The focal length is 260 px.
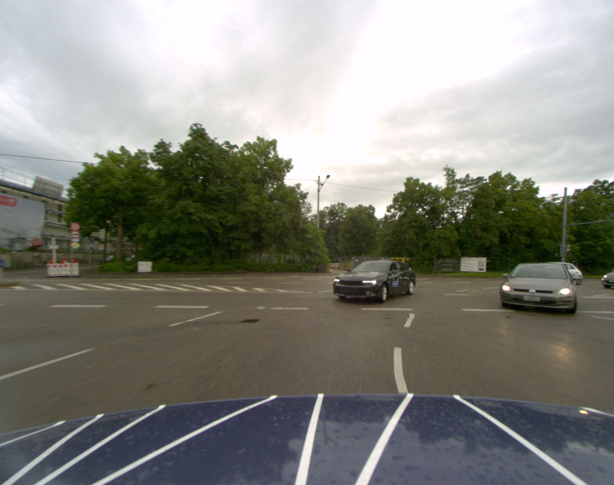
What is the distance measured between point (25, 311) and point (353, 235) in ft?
153

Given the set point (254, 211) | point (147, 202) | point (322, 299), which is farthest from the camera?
point (147, 202)

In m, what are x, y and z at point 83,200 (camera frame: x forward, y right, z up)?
(25.21, -19.95, 3.65)

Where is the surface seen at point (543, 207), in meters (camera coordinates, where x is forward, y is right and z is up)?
(32.84, 30.51, 4.48)

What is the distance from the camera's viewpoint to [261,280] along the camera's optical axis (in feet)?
64.5

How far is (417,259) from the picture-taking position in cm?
3193

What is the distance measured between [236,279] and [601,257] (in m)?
44.7

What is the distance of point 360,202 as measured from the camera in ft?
182

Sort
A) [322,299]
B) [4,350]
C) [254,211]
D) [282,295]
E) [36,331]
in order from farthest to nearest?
[254,211] > [282,295] > [322,299] > [36,331] > [4,350]

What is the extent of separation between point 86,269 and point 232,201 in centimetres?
2189

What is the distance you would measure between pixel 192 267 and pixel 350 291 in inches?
879

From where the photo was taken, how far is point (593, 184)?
38.9 m

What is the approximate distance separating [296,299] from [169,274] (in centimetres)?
1881

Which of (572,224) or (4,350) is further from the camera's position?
(572,224)

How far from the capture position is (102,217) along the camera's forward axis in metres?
28.5

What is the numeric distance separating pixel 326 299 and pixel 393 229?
2811cm

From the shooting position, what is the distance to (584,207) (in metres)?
33.1

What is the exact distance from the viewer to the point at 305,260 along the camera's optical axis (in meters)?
29.0

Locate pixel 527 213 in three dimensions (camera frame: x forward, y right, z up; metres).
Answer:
(28.12, 24.39, 3.20)

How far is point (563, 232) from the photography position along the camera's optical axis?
30.8 meters

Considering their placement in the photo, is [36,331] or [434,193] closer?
[36,331]

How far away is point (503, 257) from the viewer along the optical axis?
105 ft

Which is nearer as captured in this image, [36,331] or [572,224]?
[36,331]
